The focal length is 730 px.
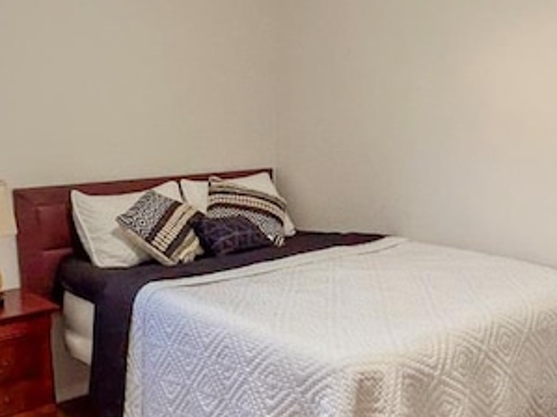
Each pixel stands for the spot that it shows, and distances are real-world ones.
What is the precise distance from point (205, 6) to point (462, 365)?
97.9 inches

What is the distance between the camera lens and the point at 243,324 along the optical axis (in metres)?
2.31

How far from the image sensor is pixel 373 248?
3.34m

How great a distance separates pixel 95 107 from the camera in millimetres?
3495

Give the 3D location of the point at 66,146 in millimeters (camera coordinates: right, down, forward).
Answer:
(-988, -286, 3406)

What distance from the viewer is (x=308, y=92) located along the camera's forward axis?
13.4 ft

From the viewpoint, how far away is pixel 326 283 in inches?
109

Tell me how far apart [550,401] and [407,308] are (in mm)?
630

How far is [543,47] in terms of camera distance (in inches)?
120

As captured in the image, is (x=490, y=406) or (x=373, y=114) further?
(x=373, y=114)

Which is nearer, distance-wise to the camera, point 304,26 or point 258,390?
point 258,390

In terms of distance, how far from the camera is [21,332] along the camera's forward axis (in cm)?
289

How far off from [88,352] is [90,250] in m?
0.45

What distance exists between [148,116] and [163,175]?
31 centimetres

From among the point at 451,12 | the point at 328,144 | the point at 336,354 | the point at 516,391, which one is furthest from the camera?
the point at 328,144

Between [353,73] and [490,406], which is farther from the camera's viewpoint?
[353,73]

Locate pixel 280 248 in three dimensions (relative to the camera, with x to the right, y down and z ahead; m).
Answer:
(0.01, 0.19, 3.43)

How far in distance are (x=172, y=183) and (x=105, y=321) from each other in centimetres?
95

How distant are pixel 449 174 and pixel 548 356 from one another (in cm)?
115

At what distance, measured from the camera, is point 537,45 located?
10.0ft

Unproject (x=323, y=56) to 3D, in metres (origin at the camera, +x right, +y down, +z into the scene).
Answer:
(0.24, -0.81, 3.99)

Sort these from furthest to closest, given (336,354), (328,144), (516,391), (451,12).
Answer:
(328,144)
(451,12)
(516,391)
(336,354)

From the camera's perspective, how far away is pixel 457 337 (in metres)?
2.17
